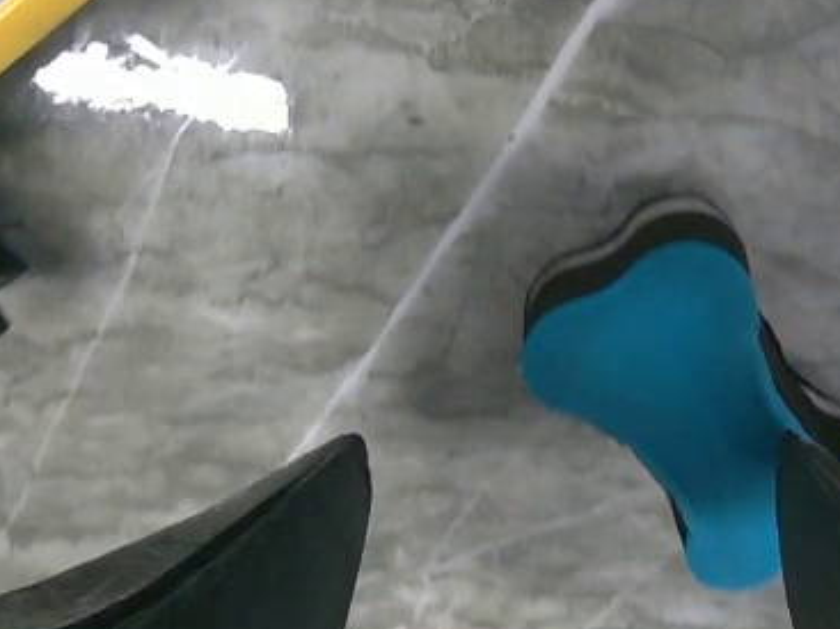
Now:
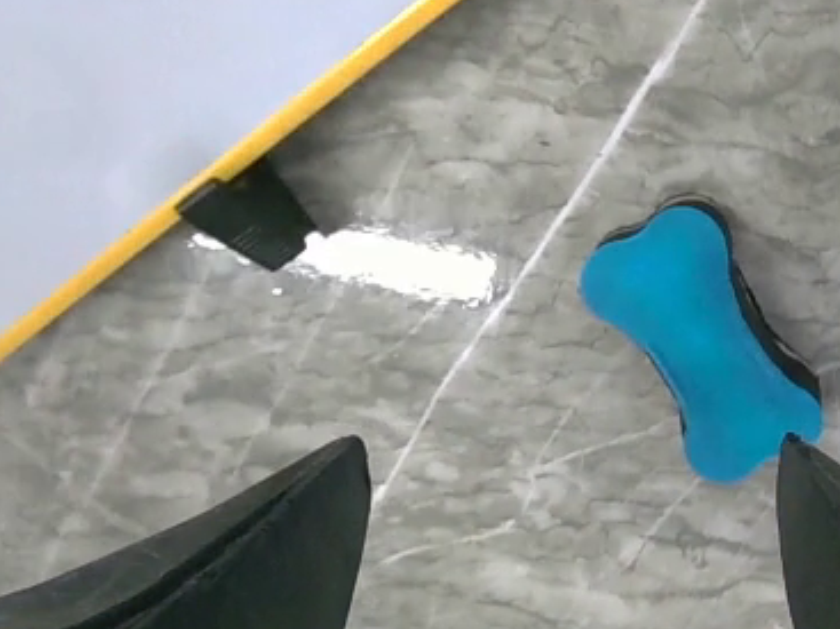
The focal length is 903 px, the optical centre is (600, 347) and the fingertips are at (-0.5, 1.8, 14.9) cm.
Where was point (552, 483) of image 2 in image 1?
[456, 583]
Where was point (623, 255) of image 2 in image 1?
[592, 317]
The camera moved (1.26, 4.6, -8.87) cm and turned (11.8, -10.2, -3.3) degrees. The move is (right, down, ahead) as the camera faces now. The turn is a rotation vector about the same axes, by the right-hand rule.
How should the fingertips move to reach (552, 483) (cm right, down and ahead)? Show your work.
Match in image 1: (456, 583)
Lens distortion: small
Without the rotation = (456, 583) rotated by (-11.8, 10.2, 3.3) degrees = (594, 786)
Parallax in y = 786 - 483 = 303 px
Pixels from centre = 786 - 347 = 439 px
Depth = (focal length * move down - pixels from centre * move ahead) / parallax = (903 * 4.6 - 439 * (-8.87)) / 303 = (4153.8 - (-3893.93)) / 303 = 8047.73 / 303 = 26.6 cm
Right of the camera = (x - centre x) * depth / focal length = (552 - 600) * 26.6 / 903 = -1.4 cm
Down from the camera = (y - centre y) * depth / focal length = (483 - 347) * 26.6 / 903 = 4.0 cm
From the fingertips = (right, down, depth) - fingertips = (-1.4, 4.0, 26.6) - (-0.5, 1.8, 14.9) = (-0.9, 2.2, 11.7) cm
Between the fingers? no
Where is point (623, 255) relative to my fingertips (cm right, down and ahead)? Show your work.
Match in image 1: (592, 317)
Lens distortion: small
Without the rotation = (592, 317) rotated by (-11.8, 10.2, 3.3) degrees = (752, 510)
Parallax in y = 510 - 255 = 255 px
Pixels from centre = 510 - 347 = 163 px
Depth = (focal length * move down - pixels from centre * move ahead) / parallax = (903 * 4.6 - 163 * (-8.87)) / 255 = (4153.8 - (-1445.81)) / 255 = 5599.61 / 255 = 22.0 cm
Right of the camera = (x - centre x) * depth / focal length = (623 - 600) * 22.0 / 903 = 0.6 cm
Down from the camera = (y - centre y) * depth / focal length = (255 - 347) * 22.0 / 903 = -2.2 cm
From the fingertips = (right, down, depth) - fingertips = (0.6, -2.2, 22.0) - (-0.5, 1.8, 14.9) = (1.1, -4.0, 7.1) cm
Between the fingers? no
